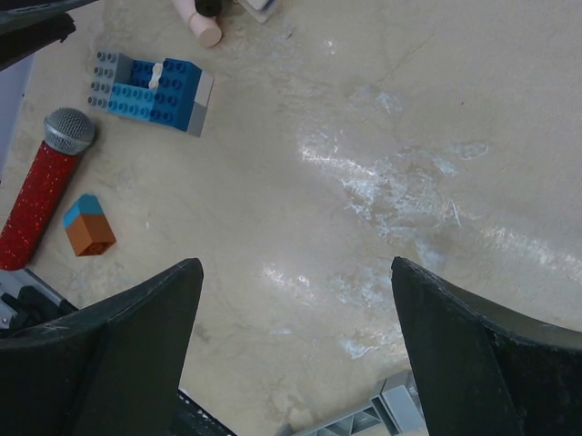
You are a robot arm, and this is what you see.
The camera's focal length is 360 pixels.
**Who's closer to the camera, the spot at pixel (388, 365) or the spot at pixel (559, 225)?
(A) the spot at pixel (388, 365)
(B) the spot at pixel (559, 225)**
B

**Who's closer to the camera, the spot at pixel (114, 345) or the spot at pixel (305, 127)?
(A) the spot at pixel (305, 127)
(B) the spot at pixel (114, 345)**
B

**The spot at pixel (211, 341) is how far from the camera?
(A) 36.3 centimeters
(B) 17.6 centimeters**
A

